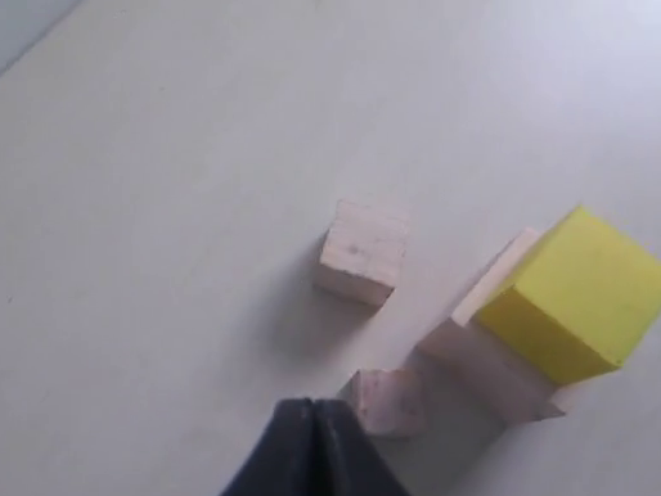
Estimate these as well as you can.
With the least rotation, the arm should get the yellow cube at (588, 291) off the edge of the image. Should the camera yaw left or right?
left
Would shifting the yellow cube at (588, 291) to the right, in the camera's view, reduce its clearance from the smallest tan cube at (364, 248)?
no
